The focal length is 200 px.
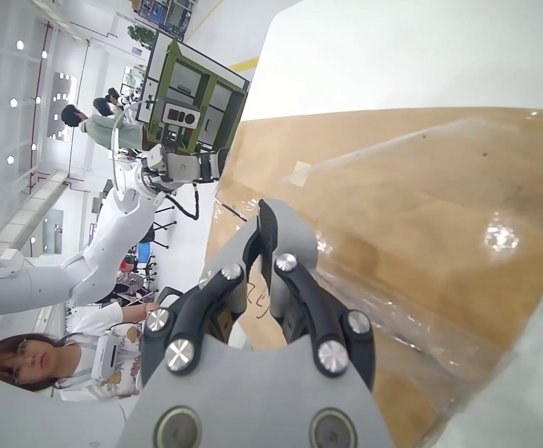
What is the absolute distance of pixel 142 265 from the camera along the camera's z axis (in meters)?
3.840

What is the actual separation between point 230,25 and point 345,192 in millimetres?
3753

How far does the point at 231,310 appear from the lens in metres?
0.085

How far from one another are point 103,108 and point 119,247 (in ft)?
10.389

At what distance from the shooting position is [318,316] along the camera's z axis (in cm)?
6.4

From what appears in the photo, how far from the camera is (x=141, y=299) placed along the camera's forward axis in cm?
349.5

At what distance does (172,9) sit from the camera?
4460mm

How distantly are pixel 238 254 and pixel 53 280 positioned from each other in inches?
20.78

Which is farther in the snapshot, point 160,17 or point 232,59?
point 160,17

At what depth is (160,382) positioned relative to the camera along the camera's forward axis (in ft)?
0.164

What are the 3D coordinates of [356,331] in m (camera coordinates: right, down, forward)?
(0.030, 0.037, 0.064)

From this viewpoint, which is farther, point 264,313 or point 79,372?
point 79,372

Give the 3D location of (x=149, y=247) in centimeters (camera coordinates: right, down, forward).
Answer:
(-222.3, 57.5, 390.8)

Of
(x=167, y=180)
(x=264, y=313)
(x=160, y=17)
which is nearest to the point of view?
(x=264, y=313)

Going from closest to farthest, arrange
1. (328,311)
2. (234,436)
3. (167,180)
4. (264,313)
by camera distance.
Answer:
1. (234,436)
2. (328,311)
3. (264,313)
4. (167,180)

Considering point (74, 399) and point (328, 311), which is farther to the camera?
point (74, 399)

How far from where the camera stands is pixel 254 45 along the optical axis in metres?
2.046

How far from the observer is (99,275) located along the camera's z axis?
0.454m

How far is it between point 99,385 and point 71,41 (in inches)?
299.62

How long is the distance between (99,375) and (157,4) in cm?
714.4

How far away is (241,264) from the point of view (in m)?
0.092

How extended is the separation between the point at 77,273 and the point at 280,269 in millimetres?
566

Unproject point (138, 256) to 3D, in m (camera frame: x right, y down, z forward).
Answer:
(-2.405, 0.730, 3.842)
